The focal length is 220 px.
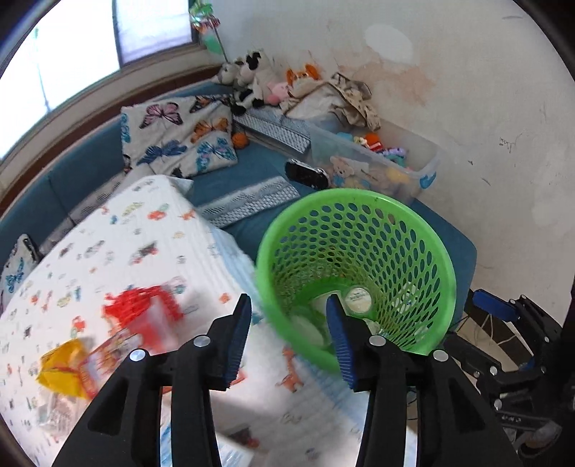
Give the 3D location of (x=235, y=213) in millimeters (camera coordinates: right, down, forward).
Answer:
(-178, -110, 755)

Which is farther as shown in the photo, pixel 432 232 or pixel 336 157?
pixel 336 157

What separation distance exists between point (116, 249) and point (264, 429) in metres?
0.34

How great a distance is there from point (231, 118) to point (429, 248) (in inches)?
44.10

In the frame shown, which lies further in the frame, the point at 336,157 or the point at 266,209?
the point at 266,209

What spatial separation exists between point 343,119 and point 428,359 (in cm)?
89.1

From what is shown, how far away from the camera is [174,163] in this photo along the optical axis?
2.810ft

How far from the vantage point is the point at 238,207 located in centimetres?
77.2

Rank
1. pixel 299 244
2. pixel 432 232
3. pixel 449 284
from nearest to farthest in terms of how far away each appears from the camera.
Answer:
pixel 449 284
pixel 432 232
pixel 299 244

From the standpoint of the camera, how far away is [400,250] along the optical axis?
1.131 feet

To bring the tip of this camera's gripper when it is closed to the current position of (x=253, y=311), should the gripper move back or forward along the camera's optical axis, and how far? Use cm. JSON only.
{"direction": "forward", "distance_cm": 9.8}

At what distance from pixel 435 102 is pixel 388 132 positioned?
238mm

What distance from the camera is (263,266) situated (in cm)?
25.2

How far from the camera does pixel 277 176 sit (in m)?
0.87

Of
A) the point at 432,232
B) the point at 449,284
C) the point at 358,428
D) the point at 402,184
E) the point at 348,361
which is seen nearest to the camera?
the point at 348,361

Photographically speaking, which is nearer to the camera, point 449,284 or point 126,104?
point 449,284

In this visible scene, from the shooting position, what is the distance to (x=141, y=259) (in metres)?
0.28

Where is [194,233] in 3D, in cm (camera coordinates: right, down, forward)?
(-13.5, -1.7, 30.4)

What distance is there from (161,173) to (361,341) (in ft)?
3.37

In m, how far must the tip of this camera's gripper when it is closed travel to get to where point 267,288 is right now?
0.11

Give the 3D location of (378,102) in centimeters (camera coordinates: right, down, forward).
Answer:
(35.8, -55.4, 67.9)

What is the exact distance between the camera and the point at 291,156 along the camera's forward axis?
929 millimetres

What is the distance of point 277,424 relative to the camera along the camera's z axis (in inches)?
6.25

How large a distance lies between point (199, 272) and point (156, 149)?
0.88m

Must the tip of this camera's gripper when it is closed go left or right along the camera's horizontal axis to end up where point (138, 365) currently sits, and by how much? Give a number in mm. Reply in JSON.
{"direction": "left", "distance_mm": 53}

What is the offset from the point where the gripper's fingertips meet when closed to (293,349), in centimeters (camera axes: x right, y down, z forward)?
(0.7, 7.0, 7.2)

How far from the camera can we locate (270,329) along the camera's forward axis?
216 millimetres
